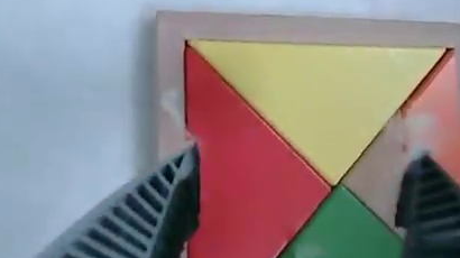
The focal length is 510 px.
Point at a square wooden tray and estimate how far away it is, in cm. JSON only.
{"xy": [318, 20], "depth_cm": 17.3}
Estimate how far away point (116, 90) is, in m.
0.165
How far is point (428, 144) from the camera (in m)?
0.174
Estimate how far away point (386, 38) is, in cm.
17.7
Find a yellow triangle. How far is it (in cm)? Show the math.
Position in the image: (318, 90)
Edge pixels: (313, 168), (317, 43)
Size in the image = √((317 − 313)² + (168 − 43)²) = 125 px
True size ≈ 4.1 cm
Distance = focal length × true size ÷ size in the image = 510 × 4.1 ÷ 125 = 16.7 cm
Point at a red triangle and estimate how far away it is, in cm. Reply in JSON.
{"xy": [239, 186], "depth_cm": 15.8}
